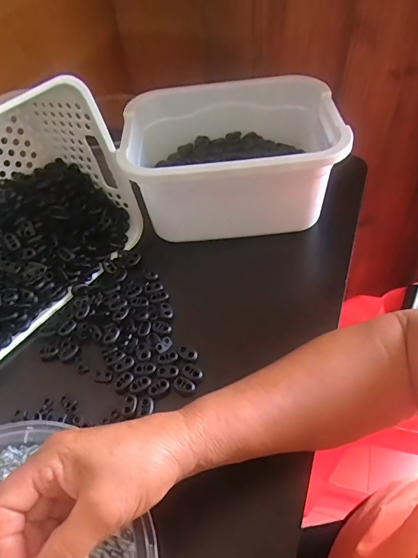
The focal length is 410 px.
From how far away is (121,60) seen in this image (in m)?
0.96

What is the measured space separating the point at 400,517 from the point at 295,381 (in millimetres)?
142

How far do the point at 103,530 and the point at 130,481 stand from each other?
0.03 meters

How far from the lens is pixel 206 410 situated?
28.5cm

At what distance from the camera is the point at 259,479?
0.38 meters

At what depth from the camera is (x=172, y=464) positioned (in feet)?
0.84

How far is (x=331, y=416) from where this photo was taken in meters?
0.30

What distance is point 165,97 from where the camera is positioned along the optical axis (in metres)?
0.52

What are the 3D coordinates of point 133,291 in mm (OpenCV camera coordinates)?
(-88, 14, 472)

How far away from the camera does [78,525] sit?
23.2cm

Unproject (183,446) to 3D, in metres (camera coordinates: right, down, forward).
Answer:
(-0.017, 0.109, 0.265)

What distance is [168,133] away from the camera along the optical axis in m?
0.56

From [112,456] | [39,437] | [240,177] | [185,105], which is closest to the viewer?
[112,456]

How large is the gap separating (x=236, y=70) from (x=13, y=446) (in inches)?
25.01

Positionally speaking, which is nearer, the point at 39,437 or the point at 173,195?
the point at 39,437

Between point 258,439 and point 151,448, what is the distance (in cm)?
7.8

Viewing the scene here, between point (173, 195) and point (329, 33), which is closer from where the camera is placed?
point (173, 195)

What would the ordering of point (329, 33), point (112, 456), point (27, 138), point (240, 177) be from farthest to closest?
point (329, 33) → point (27, 138) → point (240, 177) → point (112, 456)

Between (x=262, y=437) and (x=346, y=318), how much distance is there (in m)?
0.52

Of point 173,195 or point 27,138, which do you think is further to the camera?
point 27,138

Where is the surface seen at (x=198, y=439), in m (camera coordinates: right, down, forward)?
(-0.007, 0.106, 0.271)

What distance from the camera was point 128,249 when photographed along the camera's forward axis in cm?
51.2

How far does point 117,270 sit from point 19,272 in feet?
0.35
